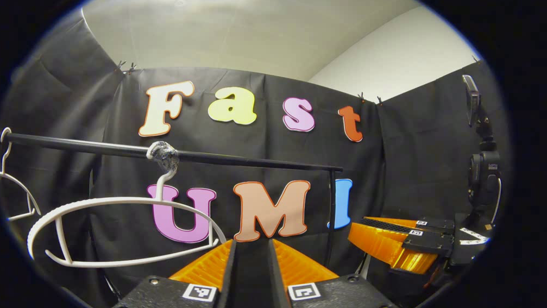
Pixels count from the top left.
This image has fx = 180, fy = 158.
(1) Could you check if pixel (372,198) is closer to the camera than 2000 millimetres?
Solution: Yep
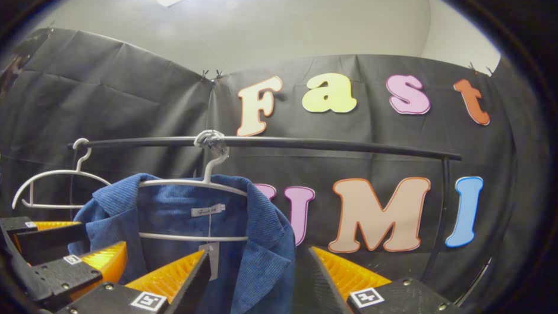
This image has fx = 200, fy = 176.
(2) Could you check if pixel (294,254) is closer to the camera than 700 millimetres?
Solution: Yep
